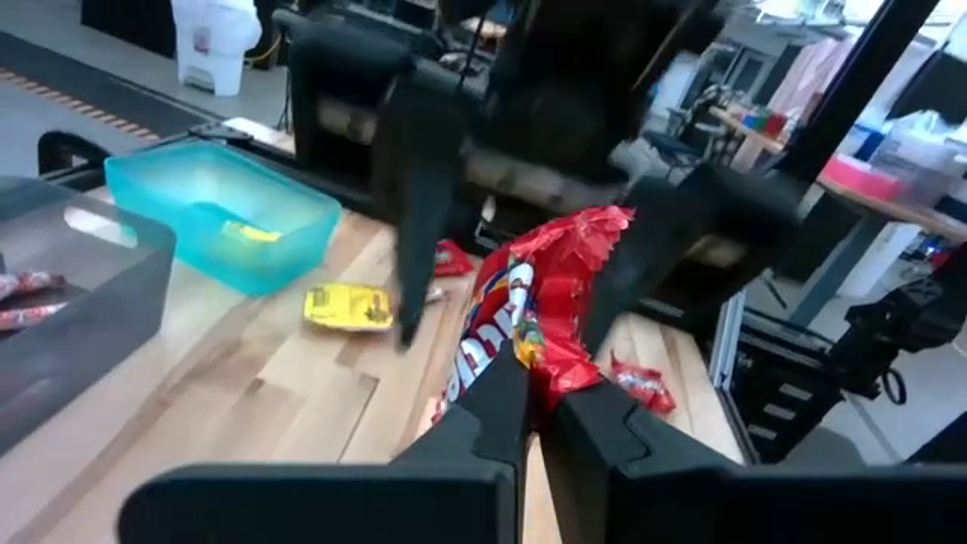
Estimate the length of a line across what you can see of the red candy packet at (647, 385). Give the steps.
Actual span ≈ 7.9 cm
Opposite edges: (611, 357), (674, 407)
Span in pixels = sqrt((674 - 611)^2 + (407 - 357)^2) = 80 px
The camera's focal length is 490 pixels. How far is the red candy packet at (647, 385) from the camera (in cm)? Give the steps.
Depth = focal length * actual span / span in pixels = 490 * 7.9 / 80 = 48.4 cm
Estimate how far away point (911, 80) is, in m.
2.607
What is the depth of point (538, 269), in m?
0.114
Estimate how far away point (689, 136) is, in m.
3.520
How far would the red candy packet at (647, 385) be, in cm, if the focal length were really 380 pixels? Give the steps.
Depth = focal length * actual span / span in pixels = 380 * 7.9 / 80 = 37.5 cm
